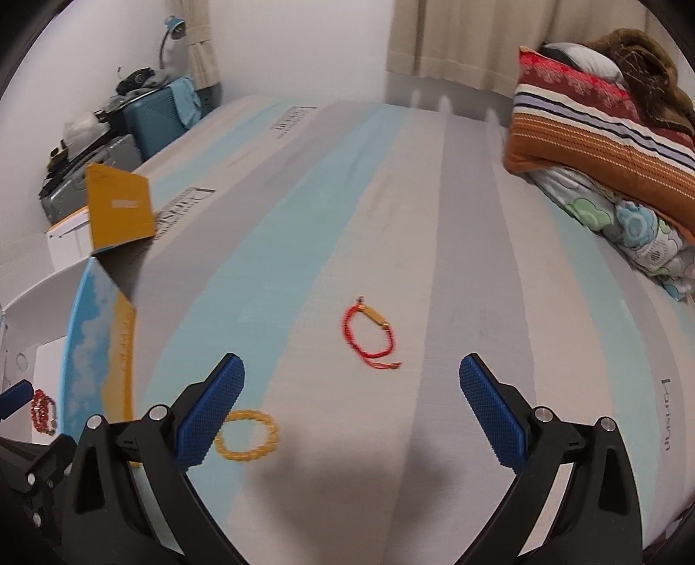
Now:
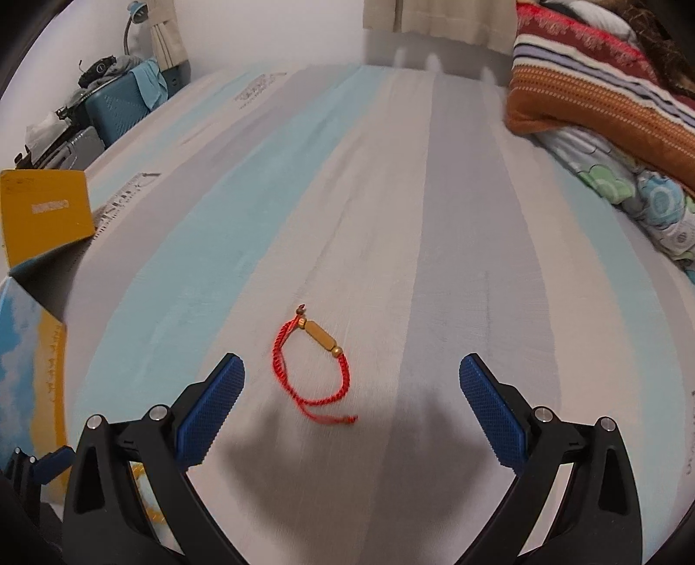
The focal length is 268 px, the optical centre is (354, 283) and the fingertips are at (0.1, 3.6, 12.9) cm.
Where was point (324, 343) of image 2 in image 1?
[377, 320]
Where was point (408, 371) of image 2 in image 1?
[429, 350]
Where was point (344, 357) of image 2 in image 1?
[390, 329]
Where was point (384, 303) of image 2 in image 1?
[414, 298]
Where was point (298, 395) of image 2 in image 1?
[362, 350]
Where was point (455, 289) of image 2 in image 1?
[460, 294]
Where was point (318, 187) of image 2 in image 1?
[360, 215]
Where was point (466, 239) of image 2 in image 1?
[468, 260]
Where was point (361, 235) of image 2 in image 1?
[395, 253]
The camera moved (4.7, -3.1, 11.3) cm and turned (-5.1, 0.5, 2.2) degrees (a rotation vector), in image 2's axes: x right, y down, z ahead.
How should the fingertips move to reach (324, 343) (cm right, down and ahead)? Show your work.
In image 1: (377, 320)
Lens distortion: small
Corrected for the turn = (377, 320) rotated by (5.1, -0.5, -2.2) degrees = (375, 295)
Parallax in x = 375 − 324 = 51 px
Pixels from centre = 375 − 354 = 21 px
Depth = (focal length × move right − pixels from centre × move ahead) / parallax = (268 × 4.7 − 21 × 11.3) / 51 = (1259.6 − 237.3) / 51 = 1022.3 / 51 = 20.0 cm
Right of the camera = (x − centre x) × depth / focal length = (324 − 354) × 20.0 / 268 = -2.2 cm
Down from the camera = (y − centre y) × depth / focal length = (343 − 283) × 20.0 / 268 = 4.5 cm
From the fingertips = (right, down, depth) − fingertips = (-2.2, 4.5, 20.0) − (0.1, 3.6, 12.9) = (-2.3, 0.9, 7.1) cm
Between the fingers? no
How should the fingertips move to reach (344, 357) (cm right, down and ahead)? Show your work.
In image 1: (390, 329)
Lens distortion: small
Corrected for the turn = (390, 329) rotated by (5.1, -0.5, -2.2) degrees = (389, 303)
Parallax in y = 303 − 357 = -54 px
Pixels from centre = 303 − 283 = 20 px
Depth = (focal length × move down − pixels from centre × move ahead) / parallax = (268 × (-3.1) − 20 × 11.3) / (-54) = (-830.8 − 226) / (-54) = -1056.8 / (-54) = 19.6 cm
Right of the camera = (x − centre x) × depth / focal length = (344 − 354) × 19.6 / 268 = -0.7 cm
Down from the camera = (y − centre y) × depth / focal length = (357 − 283) × 19.6 / 268 = 5.4 cm
From the fingertips = (right, down, depth) − fingertips = (-0.7, 5.4, 19.6) − (0.1, 3.6, 12.9) = (-0.8, 1.8, 6.7) cm
Between the fingers? no
